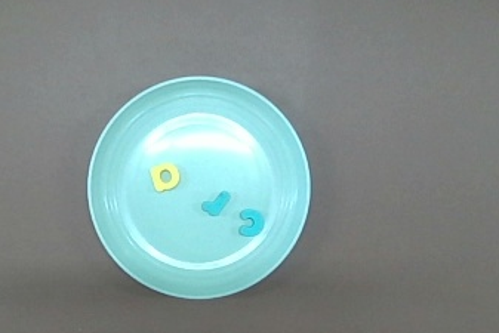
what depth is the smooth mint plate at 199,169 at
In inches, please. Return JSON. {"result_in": 21}
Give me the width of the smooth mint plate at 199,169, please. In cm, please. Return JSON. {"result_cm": 20}
